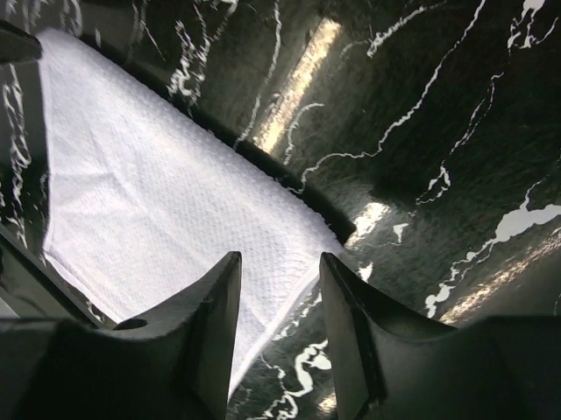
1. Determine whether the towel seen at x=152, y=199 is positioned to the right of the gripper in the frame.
No
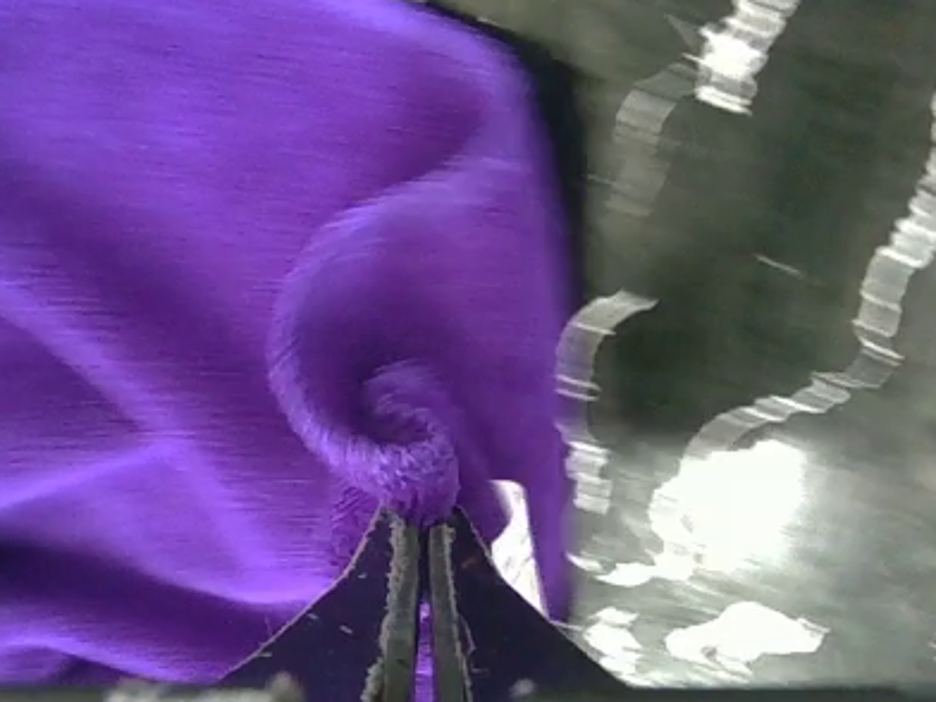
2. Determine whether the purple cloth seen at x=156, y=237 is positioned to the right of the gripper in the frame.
No
